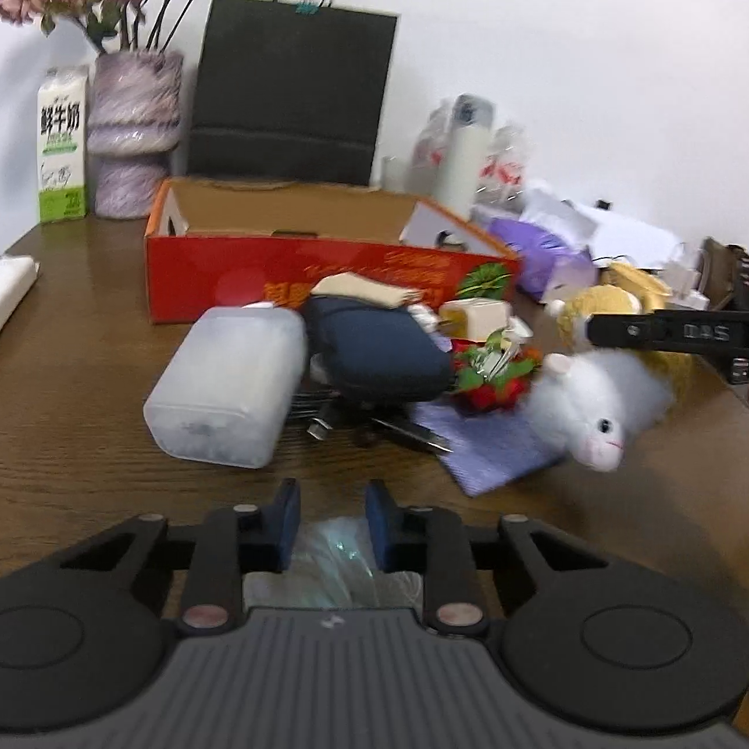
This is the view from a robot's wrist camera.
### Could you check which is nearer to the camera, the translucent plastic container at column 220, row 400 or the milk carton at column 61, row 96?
translucent plastic container

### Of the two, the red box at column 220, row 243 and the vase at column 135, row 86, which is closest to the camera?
red box

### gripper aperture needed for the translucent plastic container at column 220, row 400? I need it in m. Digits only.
0.064

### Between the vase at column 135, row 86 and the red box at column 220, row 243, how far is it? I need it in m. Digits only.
0.342

